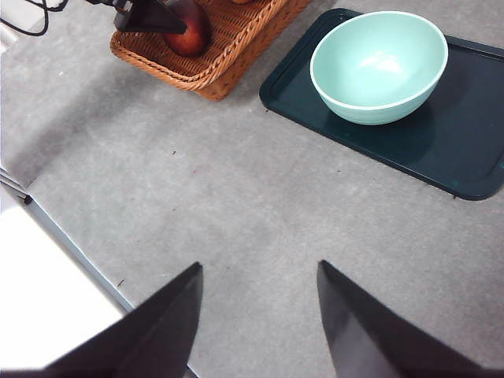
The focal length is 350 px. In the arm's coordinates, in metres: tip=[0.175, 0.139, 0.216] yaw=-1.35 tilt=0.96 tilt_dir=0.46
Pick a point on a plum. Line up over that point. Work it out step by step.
Plum: at (190, 32)
Spot straight below the gripper: (338, 349)
Gap right in the image ≈ -0.132 m
Gap up in the image ≈ 0.360 m
Image right, in the arm's axes = (cos(yaw), sin(yaw)) = (cos(-1.35), sin(-1.35)) = (0.219, -0.976)
Image up, in the arm's axes = (-sin(yaw), cos(yaw)) = (0.976, 0.219)
Move = gap right × image right + gap up × image up = -0.132 × (0.219, -0.976) + 0.360 × (0.976, 0.219) = (0.322, 0.208) m
Target = tip + move = (0.175, 0.139) + (0.322, 0.208) = (0.497, 0.347) m
Distance to move = √(0.322² + 0.208²) = 0.383 m
Lined up before the move (within 0.02 m)? 0.383 ≥ 0.02, so no
